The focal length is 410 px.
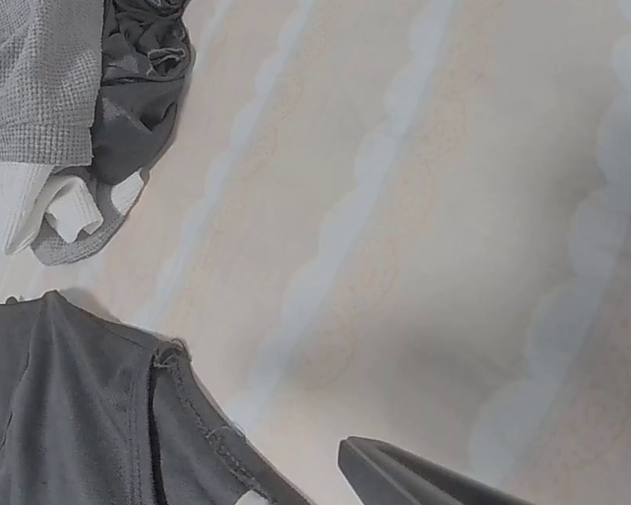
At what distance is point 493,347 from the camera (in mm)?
118

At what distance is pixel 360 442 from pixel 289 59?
0.174 meters

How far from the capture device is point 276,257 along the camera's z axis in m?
0.165

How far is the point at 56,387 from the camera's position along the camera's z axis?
188 mm

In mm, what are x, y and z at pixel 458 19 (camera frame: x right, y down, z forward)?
(61, -87, 153)

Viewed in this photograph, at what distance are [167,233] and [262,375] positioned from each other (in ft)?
0.315

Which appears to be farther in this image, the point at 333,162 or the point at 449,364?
the point at 333,162

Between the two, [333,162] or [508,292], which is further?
[333,162]

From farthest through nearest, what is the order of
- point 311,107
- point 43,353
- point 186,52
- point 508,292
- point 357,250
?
point 186,52 → point 43,353 → point 311,107 → point 357,250 → point 508,292

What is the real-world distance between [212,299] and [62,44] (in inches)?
6.63

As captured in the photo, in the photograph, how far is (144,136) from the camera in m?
0.211

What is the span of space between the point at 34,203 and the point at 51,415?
5.02 inches

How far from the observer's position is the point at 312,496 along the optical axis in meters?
0.126

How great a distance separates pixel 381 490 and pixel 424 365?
48mm

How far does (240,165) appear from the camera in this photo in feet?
0.630

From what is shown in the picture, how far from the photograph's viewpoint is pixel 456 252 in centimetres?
13.2

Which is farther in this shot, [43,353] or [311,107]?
[43,353]

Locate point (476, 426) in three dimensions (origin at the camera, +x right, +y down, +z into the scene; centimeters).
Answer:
(4.7, 4.6, 11.3)

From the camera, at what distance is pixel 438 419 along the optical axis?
0.388 feet

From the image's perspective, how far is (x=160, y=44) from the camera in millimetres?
257

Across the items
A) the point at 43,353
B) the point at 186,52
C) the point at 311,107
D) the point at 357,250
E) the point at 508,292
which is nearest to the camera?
the point at 508,292

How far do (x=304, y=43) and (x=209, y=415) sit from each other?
177 mm

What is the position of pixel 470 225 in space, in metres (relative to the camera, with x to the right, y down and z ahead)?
(0.048, -0.008, 0.132)
